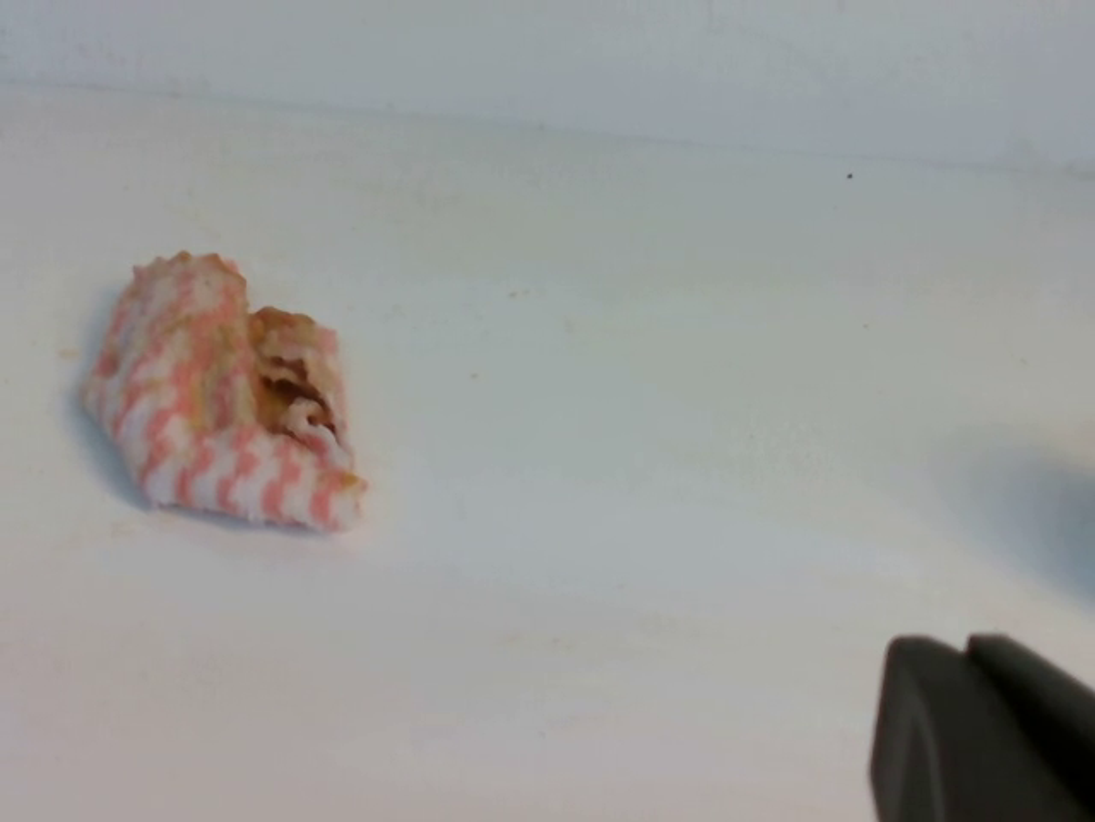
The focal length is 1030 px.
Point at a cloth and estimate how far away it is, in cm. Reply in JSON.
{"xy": [221, 418], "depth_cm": 33.6}
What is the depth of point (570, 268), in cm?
47.1
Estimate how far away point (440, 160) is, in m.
0.531
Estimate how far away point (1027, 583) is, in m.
0.356
